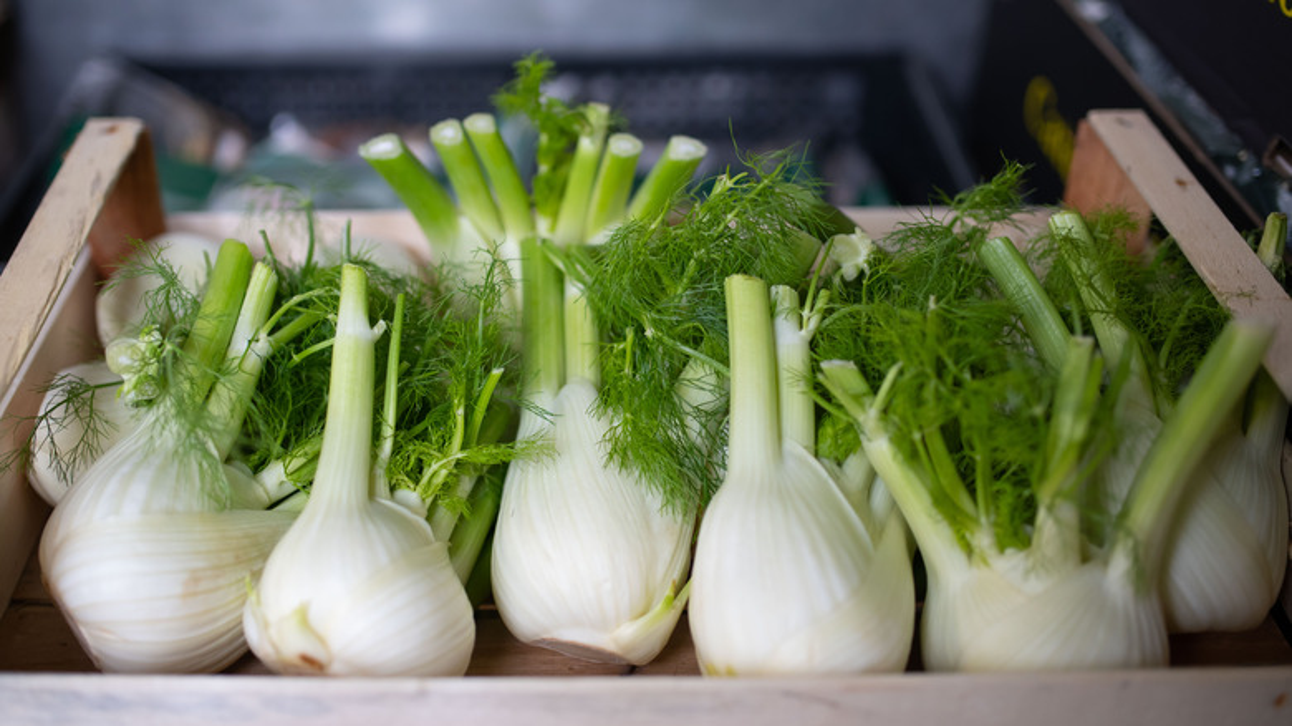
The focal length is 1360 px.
Going straight from the fennel bulb at pixel [1021, 461] to the white fennel bulb at pixel [1050, 556] covers 40 mm.
